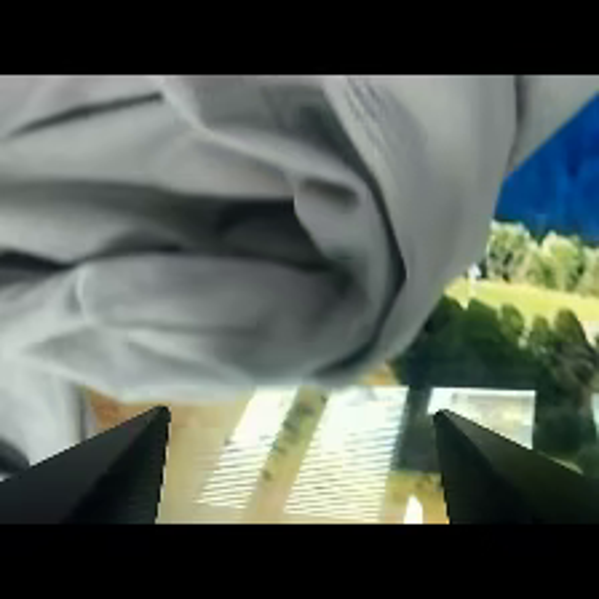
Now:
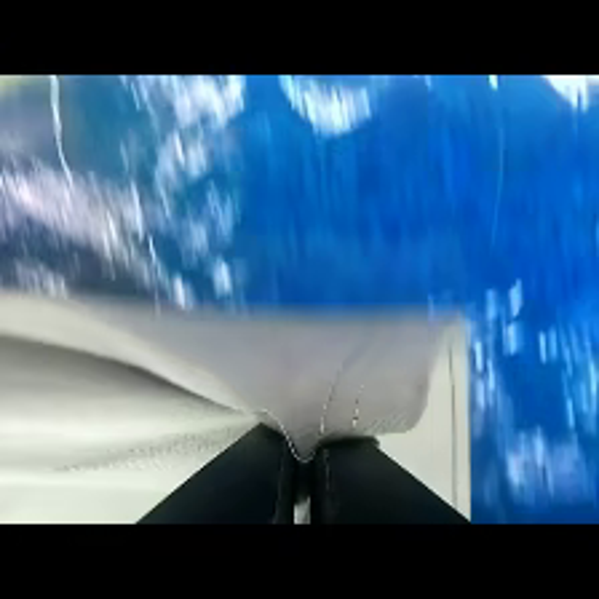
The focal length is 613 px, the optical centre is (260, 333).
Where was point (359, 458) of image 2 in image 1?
on the gripper
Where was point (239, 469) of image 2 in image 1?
on the gripper
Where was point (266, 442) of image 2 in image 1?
on the gripper
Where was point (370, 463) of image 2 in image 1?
on the gripper
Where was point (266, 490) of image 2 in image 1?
on the gripper
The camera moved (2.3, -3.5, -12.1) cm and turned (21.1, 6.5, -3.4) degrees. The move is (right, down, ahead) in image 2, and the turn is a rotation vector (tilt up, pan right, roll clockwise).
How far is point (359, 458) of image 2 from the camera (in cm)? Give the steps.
Match in image 1: it moves with the camera, so can't triangulate
Depth by eye ≈ 13.1 cm
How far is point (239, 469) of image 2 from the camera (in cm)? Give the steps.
Match in image 1: it moves with the camera, so can't triangulate
Depth by eye ≈ 12.4 cm
